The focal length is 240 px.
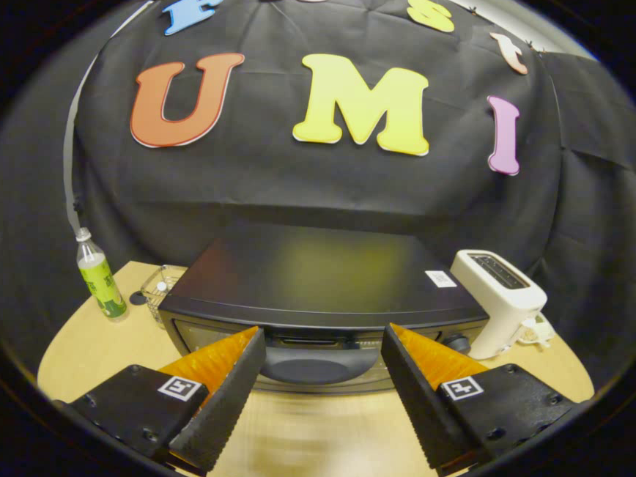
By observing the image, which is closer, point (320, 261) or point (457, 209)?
point (320, 261)

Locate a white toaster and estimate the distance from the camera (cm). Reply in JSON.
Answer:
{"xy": [499, 298], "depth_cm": 27.0}

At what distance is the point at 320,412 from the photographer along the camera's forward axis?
234 mm

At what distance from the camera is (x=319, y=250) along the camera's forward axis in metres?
0.301

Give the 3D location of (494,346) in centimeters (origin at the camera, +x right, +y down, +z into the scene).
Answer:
(29.2, 20.5, 27.8)

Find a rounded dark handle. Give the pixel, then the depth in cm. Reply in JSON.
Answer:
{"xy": [308, 368], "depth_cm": 15.5}

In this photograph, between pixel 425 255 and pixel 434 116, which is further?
pixel 434 116

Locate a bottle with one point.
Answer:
(100, 276)

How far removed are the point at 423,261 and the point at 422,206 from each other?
1.054 feet

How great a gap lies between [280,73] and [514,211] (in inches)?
33.49

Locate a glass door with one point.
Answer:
(202, 333)

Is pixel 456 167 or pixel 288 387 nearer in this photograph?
pixel 288 387

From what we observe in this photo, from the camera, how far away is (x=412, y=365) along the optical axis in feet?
0.293

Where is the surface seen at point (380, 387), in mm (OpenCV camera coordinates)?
(82, 228, 253)

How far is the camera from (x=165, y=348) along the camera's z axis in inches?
11.60

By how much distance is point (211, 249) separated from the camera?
0.893 ft

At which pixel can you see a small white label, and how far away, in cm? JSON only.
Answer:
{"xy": [440, 278], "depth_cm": 25.0}

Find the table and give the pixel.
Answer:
(92, 335)

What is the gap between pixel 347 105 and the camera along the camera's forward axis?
48.4 centimetres

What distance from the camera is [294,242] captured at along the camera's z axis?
1.035 ft

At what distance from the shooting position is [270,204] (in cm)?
52.6

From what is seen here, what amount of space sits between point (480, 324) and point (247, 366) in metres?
0.217

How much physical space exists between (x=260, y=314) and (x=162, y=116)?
0.591 metres
